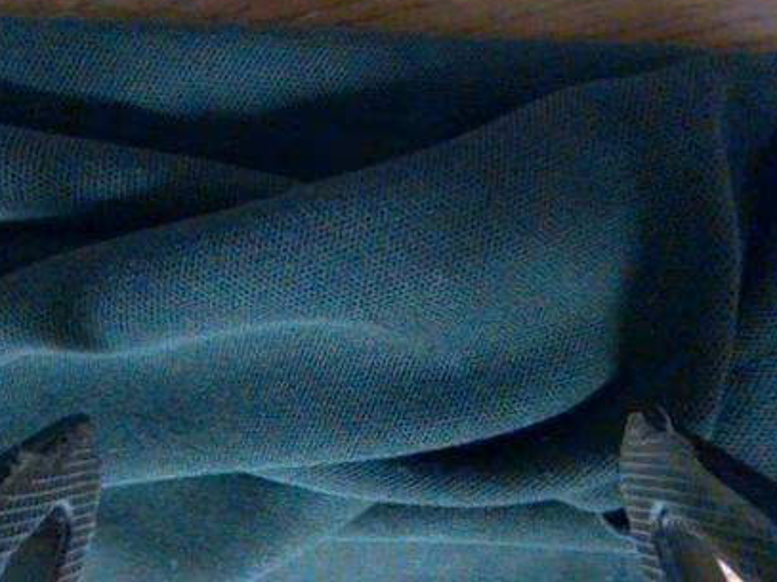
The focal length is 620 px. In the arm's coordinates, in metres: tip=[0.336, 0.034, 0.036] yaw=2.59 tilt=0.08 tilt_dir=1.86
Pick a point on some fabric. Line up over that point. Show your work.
Fabric: at (342, 254)
Where the gripper would land: (347, 360)
Offset right in the picture ≈ 0.000 m
Offset up in the picture ≈ 0.026 m
Picture right, in the arm's axes = (cos(yaw), sin(yaw)) = (cos(2.59), sin(2.59)) = (-0.852, 0.524)
Picture up, in the arm's axes = (-sin(yaw), cos(yaw)) = (-0.524, -0.852)
Move = offset right × picture right + offset up × picture up = 0.000 × (-0.852, 0.524) + 0.026 × (-0.524, -0.852) = (-0.014, -0.022) m
Target = tip + move = (0.336, 0.034) + (-0.014, -0.022) = (0.322, 0.012) m
Length of the move = √((-0.014)² + (-0.022)²) = 0.026 m
Lined up before the move (within 0.02 m)? 0.026 ≥ 0.02, so no
